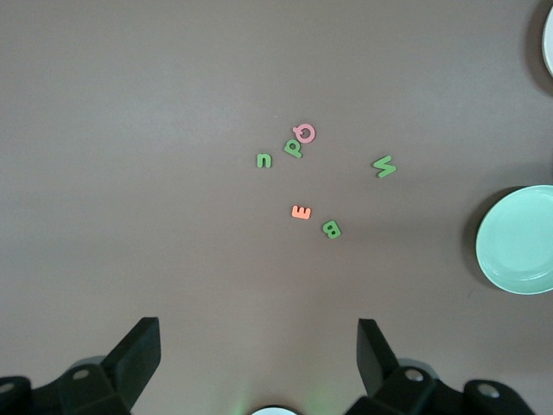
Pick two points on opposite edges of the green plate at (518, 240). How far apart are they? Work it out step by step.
Physical span ≈ 18.3 cm
Edge pixels: (514, 192), (514, 292)
Span in the image = 292 - 192 = 100 px
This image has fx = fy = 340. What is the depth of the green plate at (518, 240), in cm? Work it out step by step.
Distance = focal length * physical span / span in the image = 340 * 18.3 / 100 = 62.2 cm
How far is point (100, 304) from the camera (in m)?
0.672
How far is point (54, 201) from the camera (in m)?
0.631
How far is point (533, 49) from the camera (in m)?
0.542
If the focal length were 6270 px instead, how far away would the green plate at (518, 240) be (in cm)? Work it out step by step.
Distance = focal length * physical span / span in the image = 6270 * 18.3 / 100 = 1147.4 cm
